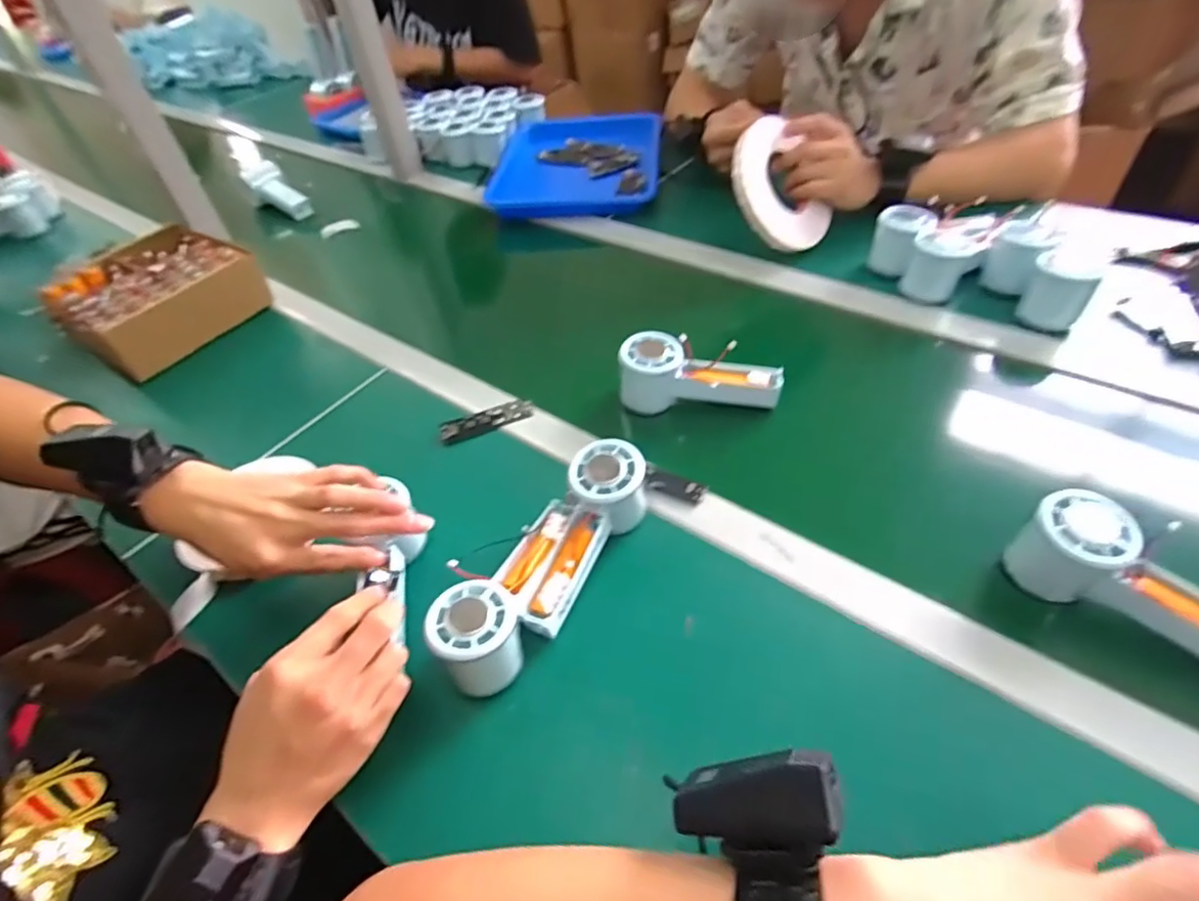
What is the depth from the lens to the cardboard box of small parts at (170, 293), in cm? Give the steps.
Edges: (80, 343), (241, 247)
Real size parallel to the image plane ≈ 23.7 cm
Size in pixels = √((241 - 80)² + (343 - 247)²) = 187 px
Focal length ≈ 600 px
Distance = focal length × real size / size in pixels = 600 × 23.7 / 187 = 76.0 cm
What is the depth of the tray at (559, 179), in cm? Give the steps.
Edges: (487, 183), (659, 176)
Real size parallel to the image plane ≈ 28.4 cm
Size in pixels = √((659 - 487)² + (183 - 176)²) = 172 px
Distance = focal length × real size / size in pixels = 600 × 28.4 / 172 = 99.1 cm
